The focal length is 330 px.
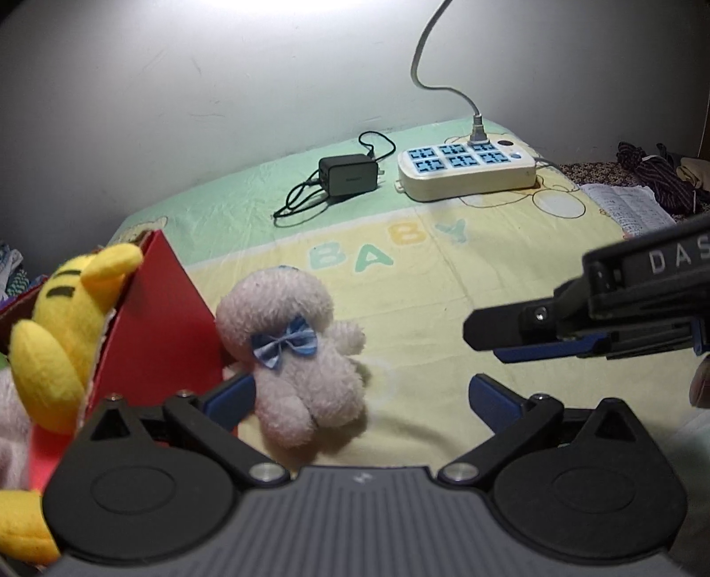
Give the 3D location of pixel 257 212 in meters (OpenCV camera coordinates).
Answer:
(-0.148, -0.113, 0.425)

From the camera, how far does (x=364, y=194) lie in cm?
40.4

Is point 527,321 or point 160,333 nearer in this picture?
point 527,321

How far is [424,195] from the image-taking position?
364mm

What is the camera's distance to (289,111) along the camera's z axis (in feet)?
1.656

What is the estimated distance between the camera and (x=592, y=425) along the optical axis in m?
0.069

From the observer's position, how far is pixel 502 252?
0.957 ft

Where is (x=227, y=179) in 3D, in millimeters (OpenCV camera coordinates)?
(-253, -213, 543)

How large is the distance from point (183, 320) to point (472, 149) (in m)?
0.381

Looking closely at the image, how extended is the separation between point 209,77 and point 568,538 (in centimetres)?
64.0

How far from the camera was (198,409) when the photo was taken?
91mm

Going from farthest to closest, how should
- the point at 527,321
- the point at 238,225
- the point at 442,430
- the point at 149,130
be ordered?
1. the point at 149,130
2. the point at 238,225
3. the point at 442,430
4. the point at 527,321

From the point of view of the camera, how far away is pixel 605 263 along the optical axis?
2.82 inches

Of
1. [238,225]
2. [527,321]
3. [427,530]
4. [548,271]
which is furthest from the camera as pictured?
[238,225]

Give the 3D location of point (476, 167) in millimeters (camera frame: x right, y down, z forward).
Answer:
(128, -149, 349)

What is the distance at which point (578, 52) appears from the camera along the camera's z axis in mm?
447

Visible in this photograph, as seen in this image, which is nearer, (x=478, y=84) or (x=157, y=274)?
(x=157, y=274)

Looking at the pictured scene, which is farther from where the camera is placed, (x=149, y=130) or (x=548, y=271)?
(x=149, y=130)

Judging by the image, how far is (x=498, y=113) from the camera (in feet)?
1.816

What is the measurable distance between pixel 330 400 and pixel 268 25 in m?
0.554

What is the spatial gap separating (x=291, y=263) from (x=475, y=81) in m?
0.496

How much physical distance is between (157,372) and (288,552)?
135 millimetres

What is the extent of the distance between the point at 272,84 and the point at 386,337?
47.9 centimetres
